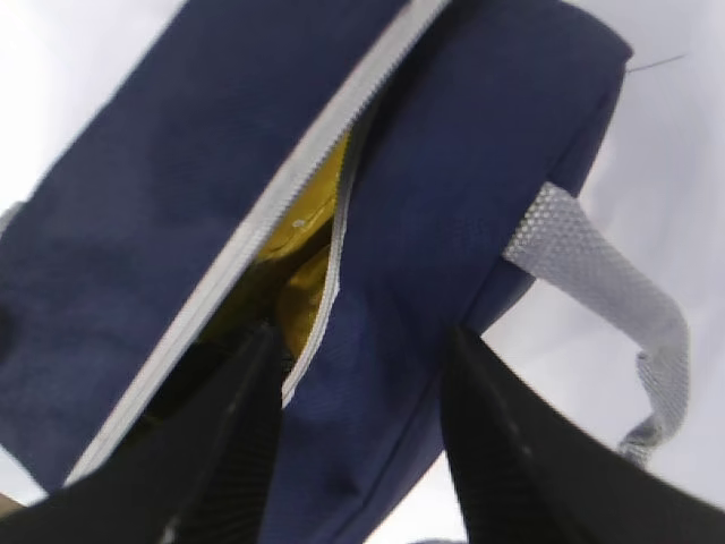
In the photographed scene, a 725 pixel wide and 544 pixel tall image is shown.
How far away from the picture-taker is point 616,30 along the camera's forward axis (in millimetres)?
332

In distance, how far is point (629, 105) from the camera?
0.33 metres

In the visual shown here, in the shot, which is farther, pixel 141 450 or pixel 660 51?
pixel 660 51

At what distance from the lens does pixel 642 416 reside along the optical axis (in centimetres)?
32.8

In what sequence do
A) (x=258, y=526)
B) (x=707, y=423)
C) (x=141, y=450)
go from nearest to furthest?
1. (x=141, y=450)
2. (x=258, y=526)
3. (x=707, y=423)

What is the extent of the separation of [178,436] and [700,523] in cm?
6.4

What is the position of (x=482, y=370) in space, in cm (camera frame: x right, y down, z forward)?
(2.1, 2.1, 9.8)

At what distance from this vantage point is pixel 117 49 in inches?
15.14

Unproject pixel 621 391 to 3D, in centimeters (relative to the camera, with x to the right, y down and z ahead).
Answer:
(15.1, 8.3, 33.0)

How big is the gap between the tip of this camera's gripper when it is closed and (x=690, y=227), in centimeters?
28.0

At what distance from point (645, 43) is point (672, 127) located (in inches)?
2.04

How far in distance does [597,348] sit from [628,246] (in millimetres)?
63

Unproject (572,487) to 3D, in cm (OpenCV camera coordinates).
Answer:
(2.5, 2.8, 6.6)

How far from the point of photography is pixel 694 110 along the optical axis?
0.32 metres

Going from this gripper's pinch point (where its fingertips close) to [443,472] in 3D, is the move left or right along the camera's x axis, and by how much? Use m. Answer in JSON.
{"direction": "right", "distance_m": 0.050}

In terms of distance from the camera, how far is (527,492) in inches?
2.71

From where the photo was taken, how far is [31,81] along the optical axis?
395mm

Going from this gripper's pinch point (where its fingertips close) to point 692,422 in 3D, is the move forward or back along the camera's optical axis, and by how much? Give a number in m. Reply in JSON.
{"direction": "forward", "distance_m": 0.202}

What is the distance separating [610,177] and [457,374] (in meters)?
0.27

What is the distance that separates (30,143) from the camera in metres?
0.39

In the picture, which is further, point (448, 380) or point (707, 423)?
point (707, 423)

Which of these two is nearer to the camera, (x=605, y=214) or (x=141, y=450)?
(x=141, y=450)

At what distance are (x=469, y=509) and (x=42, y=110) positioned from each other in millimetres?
408

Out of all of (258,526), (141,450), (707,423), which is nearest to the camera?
(141,450)

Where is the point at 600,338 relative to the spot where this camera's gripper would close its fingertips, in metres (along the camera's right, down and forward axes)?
(0.141, 0.026, 0.211)

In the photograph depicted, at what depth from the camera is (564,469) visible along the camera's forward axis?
0.07 meters

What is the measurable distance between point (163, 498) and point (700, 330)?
0.34m
